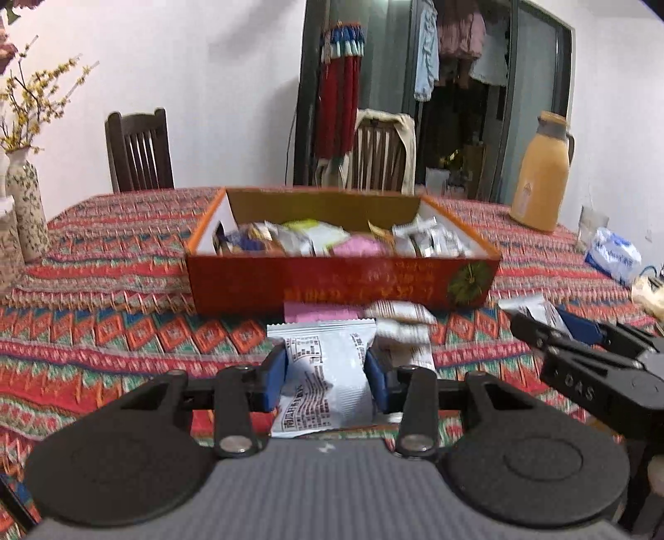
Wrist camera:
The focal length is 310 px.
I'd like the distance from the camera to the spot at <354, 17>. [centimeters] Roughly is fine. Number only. 155
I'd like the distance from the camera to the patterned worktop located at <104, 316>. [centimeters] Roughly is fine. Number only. 26
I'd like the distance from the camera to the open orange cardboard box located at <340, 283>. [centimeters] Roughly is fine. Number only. 29
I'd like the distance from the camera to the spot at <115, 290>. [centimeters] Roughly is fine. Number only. 31
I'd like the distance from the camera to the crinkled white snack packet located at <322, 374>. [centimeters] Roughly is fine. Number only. 13
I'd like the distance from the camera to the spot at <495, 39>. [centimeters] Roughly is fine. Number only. 202
